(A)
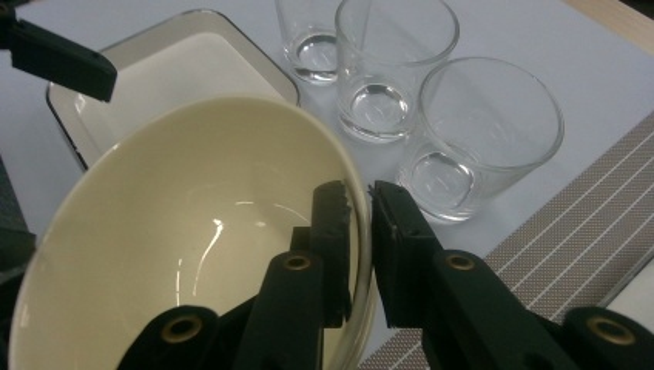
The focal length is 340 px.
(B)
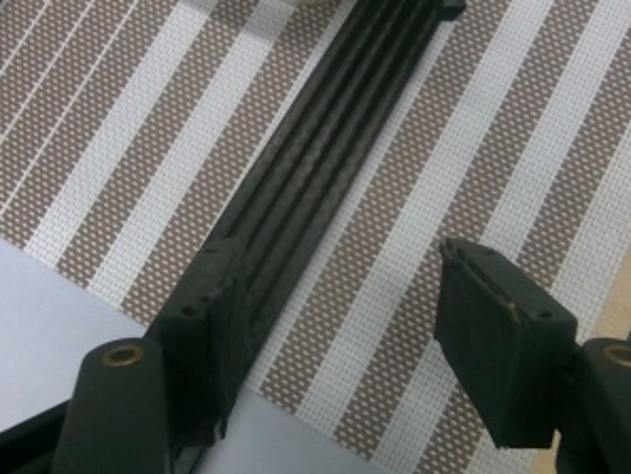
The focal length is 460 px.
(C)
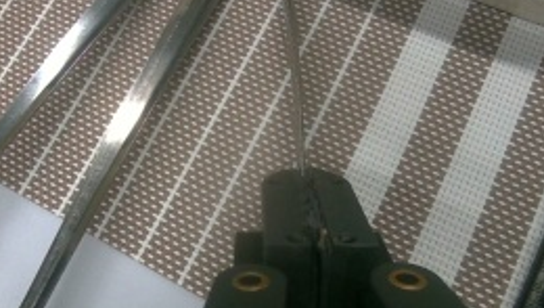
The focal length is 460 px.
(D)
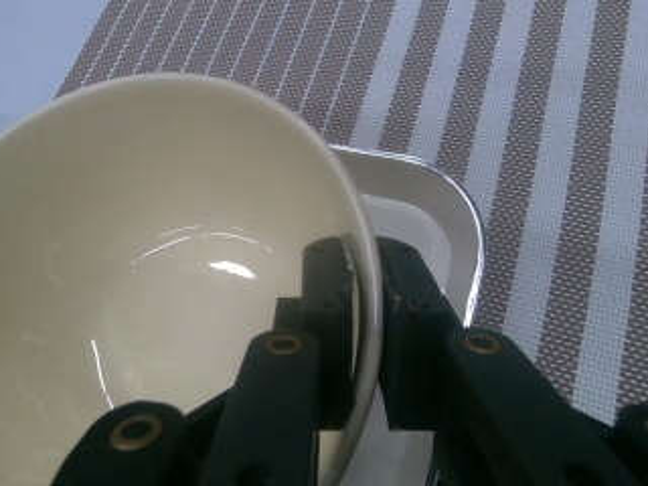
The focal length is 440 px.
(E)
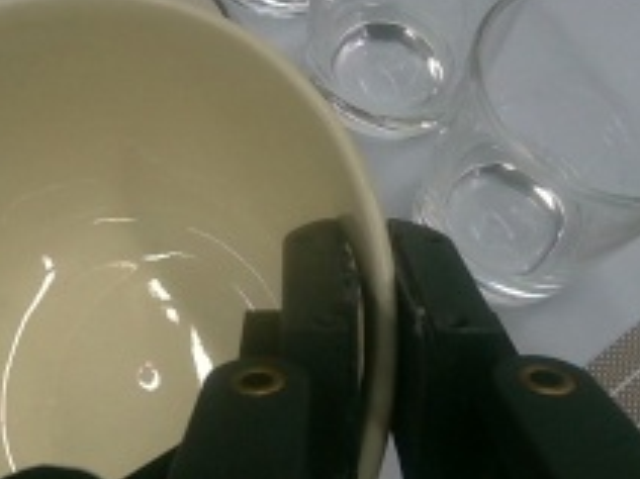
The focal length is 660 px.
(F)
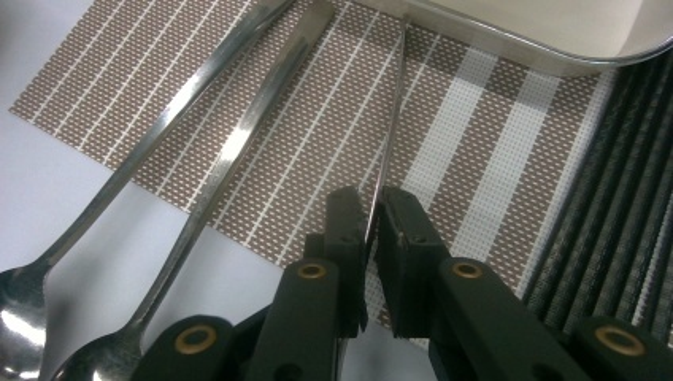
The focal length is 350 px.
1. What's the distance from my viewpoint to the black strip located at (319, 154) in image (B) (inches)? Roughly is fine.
5
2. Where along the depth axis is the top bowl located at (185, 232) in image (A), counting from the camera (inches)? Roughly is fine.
6
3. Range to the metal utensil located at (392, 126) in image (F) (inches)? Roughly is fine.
5
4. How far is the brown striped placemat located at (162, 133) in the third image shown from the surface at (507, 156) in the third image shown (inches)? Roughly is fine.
4
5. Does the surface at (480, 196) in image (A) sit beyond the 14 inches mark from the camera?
no
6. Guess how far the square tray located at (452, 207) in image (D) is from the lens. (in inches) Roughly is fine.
6
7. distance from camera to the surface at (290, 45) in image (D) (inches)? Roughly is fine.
8
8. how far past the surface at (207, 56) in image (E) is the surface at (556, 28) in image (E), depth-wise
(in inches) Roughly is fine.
4
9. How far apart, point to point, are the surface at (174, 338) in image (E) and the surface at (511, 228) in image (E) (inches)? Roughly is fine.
4
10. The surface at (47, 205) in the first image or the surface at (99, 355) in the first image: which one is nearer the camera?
surface at (99, 355) in the first image
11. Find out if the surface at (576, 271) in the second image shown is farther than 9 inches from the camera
no
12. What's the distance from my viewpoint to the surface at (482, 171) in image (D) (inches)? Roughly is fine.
6
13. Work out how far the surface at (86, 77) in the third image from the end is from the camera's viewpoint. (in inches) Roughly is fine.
8
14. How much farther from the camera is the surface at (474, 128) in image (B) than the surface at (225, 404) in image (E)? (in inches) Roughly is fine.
3
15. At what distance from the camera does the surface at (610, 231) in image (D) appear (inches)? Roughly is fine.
6
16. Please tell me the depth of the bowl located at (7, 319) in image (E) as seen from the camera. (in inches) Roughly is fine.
6
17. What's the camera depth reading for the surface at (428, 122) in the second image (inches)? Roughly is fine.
5
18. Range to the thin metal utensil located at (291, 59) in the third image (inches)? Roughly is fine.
5
